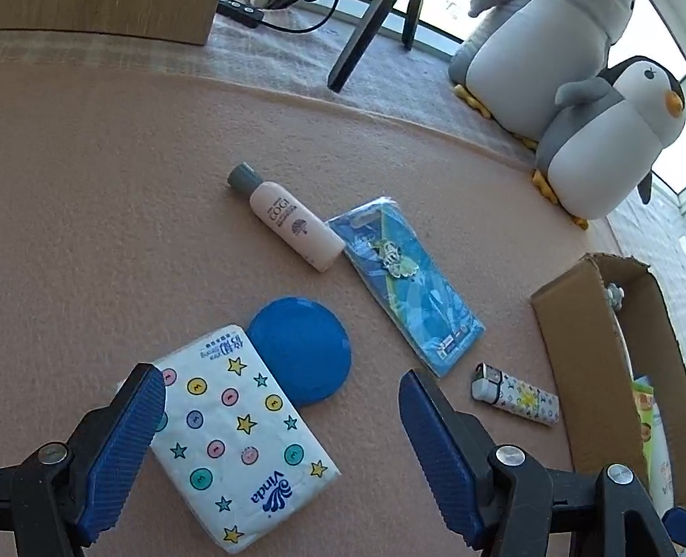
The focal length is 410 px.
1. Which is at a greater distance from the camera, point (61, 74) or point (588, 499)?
Looks like point (61, 74).
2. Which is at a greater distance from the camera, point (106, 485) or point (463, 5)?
Looks like point (463, 5).
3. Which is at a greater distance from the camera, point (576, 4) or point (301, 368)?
Looks like point (576, 4).
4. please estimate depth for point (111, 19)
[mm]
226 mm or so.
